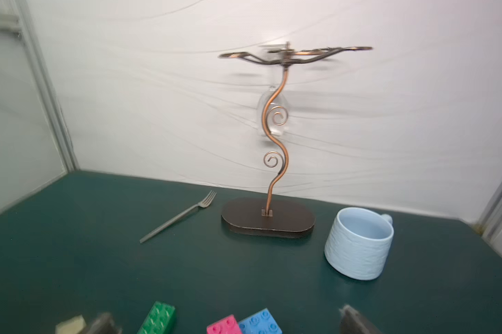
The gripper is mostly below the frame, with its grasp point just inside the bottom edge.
### Give the lateral move that would center the gripper on the green brick located at (154, 332). Tell me briefly.
For the green brick located at (154, 332): 3.7 inches left.

### How far should the fingers shift up or down, in the wrist frame, to be in line with the green brick located at (154, 332)? Tell me briefly.
8.3 inches down in the wrist view.

### How far in front of the tool tip does the green brick located at (154, 332) sit along the approach axis, ignoring sideways offset? Tell me briefly.
5.6 inches along the approach axis.

